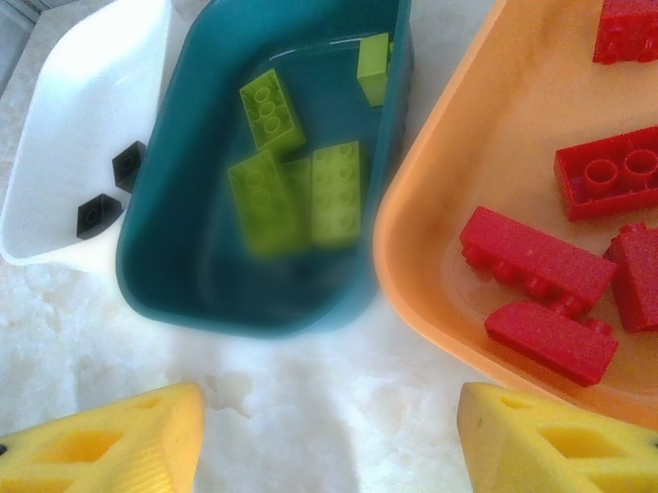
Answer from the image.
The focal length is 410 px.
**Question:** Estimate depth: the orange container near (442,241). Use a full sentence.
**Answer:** Relative to the camera, the orange container near (442,241) sits at a depth of 227mm.

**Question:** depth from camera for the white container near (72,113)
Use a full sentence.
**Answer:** Looking through the camera, the white container near (72,113) is about 396mm away.

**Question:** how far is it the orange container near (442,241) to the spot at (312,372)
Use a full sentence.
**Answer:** Going straight from the orange container near (442,241) to the spot at (312,372) covers 109mm.

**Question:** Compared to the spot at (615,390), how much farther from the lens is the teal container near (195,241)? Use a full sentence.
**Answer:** The teal container near (195,241) sits deeper in the scene than the spot at (615,390), by 117mm.

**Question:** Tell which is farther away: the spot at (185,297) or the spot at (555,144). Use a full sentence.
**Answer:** Checking the spot at (185,297) against the spot at (555,144), the farther from the camera turns out to be the spot at (185,297).

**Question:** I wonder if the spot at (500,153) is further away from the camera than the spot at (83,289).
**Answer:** nope

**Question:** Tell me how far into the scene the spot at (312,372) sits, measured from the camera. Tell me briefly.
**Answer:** The spot at (312,372) lies at roughly 244mm from the camera.

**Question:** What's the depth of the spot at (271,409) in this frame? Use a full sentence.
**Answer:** The distance between the lens and the spot at (271,409) is 247mm.

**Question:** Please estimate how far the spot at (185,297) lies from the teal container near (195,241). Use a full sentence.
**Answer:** From the spot at (185,297) to the teal container near (195,241) it is 44mm.

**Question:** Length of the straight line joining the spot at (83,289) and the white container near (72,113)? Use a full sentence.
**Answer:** In the real scene, the spot at (83,289) and the white container near (72,113) are separated by 178mm, point to point.

